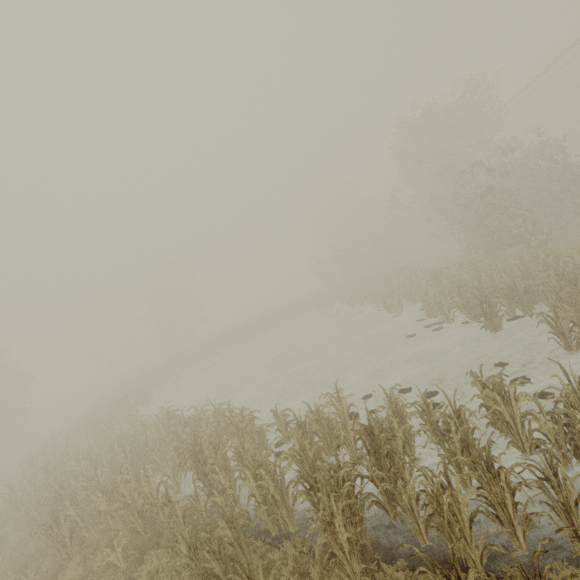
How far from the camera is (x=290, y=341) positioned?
25609mm

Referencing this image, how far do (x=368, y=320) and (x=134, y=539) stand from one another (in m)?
17.9

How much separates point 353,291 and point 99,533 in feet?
74.7

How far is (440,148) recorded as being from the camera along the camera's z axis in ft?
80.9

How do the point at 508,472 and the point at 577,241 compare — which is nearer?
the point at 508,472

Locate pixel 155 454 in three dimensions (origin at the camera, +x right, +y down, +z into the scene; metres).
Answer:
(-5.19, 6.34, 11.18)

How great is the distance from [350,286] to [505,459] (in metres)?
22.8

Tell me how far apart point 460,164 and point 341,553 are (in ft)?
90.8

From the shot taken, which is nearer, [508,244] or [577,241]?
[577,241]

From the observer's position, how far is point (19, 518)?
11102 mm

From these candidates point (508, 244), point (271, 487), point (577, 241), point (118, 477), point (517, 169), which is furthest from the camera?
point (517, 169)

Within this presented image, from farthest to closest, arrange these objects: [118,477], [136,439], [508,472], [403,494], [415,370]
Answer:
[136,439], [415,370], [118,477], [403,494], [508,472]

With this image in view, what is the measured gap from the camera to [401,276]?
72.8ft

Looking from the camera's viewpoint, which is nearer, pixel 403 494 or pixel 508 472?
pixel 508 472

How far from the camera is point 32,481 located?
39.4 ft

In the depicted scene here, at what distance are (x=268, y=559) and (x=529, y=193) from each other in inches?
934

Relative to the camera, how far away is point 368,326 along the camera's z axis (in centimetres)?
2031

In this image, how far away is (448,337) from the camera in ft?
43.7

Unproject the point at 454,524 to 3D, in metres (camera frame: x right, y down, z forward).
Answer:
(2.45, 3.49, 4.32)

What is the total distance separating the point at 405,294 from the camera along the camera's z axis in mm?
19422
